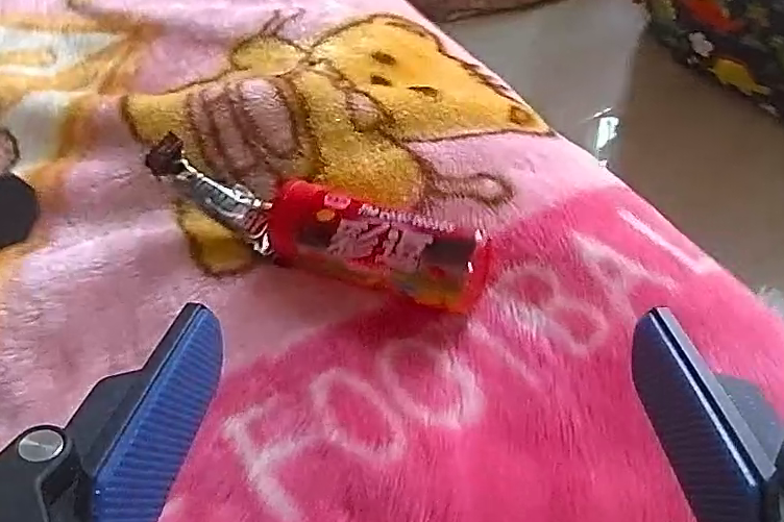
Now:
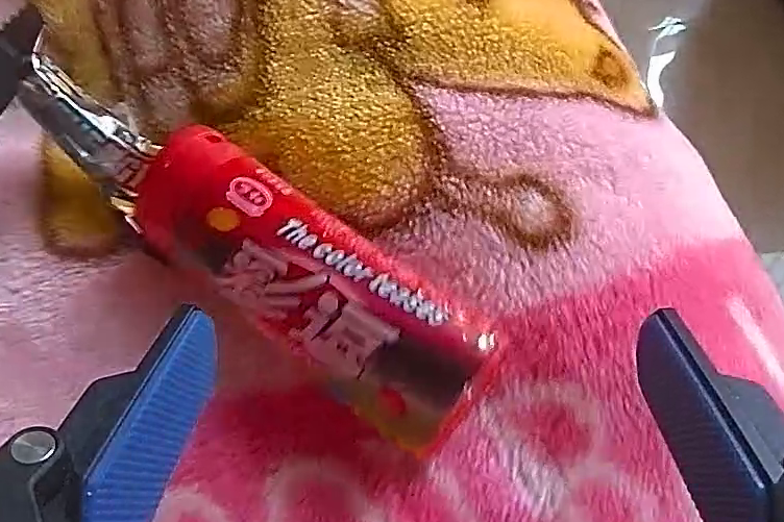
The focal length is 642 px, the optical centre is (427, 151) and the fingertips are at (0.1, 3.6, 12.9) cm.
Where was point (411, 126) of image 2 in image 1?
[411, 163]
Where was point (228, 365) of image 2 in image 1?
[338, 303]
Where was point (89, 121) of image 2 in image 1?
[226, 194]
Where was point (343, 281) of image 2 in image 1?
[398, 223]
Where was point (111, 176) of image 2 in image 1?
[241, 225]
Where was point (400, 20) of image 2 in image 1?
[390, 111]
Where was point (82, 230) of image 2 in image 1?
[226, 260]
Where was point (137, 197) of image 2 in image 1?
[262, 230]
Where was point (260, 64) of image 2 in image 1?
[315, 150]
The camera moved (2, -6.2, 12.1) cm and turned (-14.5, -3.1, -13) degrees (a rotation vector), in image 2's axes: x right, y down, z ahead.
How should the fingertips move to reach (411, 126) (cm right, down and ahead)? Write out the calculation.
Match in image 1: (411, 163)
Lens distortion: small
Without the rotation = (411, 163) rotated by (14.5, 3.1, 13) degrees = (462, -1)
Shift in y = -1 - 126 = -127 px
Pixels from centre = -1 - 151 = -152 px
Depth = (focal length · move down - pixels from centre · move ahead) / shift = (642 · (-6.2) - (-152) · 12.1) / (-127) = (-3980.4 - (-1839.2)) / (-127) = -2141.2 / (-127) = 16.9 cm
Right of the camera = (x - centre x) · depth / focal length = (411 - 427) · 16.9 / 642 = -0.4 cm
Down from the camera = (y - centre y) · depth / focal length = (126 - 151) · 16.9 / 642 = -0.7 cm
From the fingertips = (right, down, depth) - fingertips = (-0.4, -0.7, 16.9) - (0.1, 3.6, 12.9) = (-0.5, -4.3, 4.0) cm
Between the fingers? no
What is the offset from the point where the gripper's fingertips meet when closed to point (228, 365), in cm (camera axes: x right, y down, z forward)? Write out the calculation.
Match in image 1: (338, 303)
Lens distortion: noticeable, but triangulation still works here
Without the rotation = (338, 303) rotated by (14.5, 3.1, 13) degrees = (362, 119)
Shift in y = 119 - 365 = -246 px
Pixels from centre = 119 - 151 = -32 px
Depth = (focal length · move down - pixels from centre · move ahead) / shift = (642 · (-6.2) - (-32) · 12.1) / (-246) = (-3980.4 - (-387.2)) / (-246) = -3593.2 / (-246) = 14.6 cm
Right of the camera ≈ -4.9 cm
Down from the camera ≈ 5.3 cm
From the fingertips = (right, down, depth) - fingertips = (-4.9, 5.3, 14.6) - (0.1, 3.6, 12.9) = (-5.0, 1.7, 1.7) cm
Between the fingers? no
